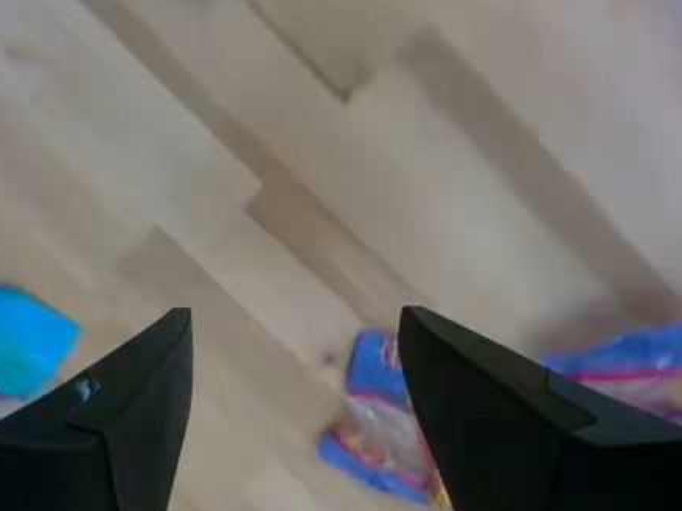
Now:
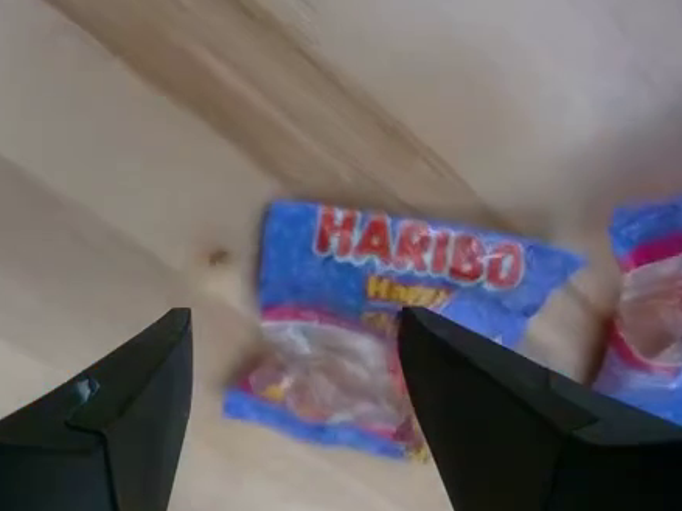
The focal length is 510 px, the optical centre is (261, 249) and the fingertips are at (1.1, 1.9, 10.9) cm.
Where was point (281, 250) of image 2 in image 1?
[364, 359]
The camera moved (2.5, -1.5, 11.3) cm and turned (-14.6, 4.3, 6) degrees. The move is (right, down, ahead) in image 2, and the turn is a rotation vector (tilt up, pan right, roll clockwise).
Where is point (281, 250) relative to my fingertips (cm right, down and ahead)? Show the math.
Match in image 1: (364, 359)
Lens distortion: small
With the camera's turn undone = (364, 359) rotated by (14.6, -4.3, -6) degrees = (327, 218)
Shift in x = 327 - 281 = 46 px
Pixels from centre = 327 - 261 = 66 px
Depth = (focal length * move right - pixels from centre * move ahead) / shift = (510 * 2.5 - 66 * 11.3) / 46 = (1275 - 745.8) / 46 = 529.2 / 46 = 11.5 cm
Right of the camera = (x - centre x) * depth / focal length = (281 - 261) * 11.5 / 510 = 0.5 cm
Down from the camera = (y - centre y) * depth / focal length = (250 - 249) * 11.5 / 510 = 0.0 cm
Offset = (right, down, depth) - fingertips = (0.5, 0.0, 11.5) - (1.1, 1.9, 10.9) = (-0.6, -1.9, 0.6) cm
Is that point where the fingertips would close? maybe
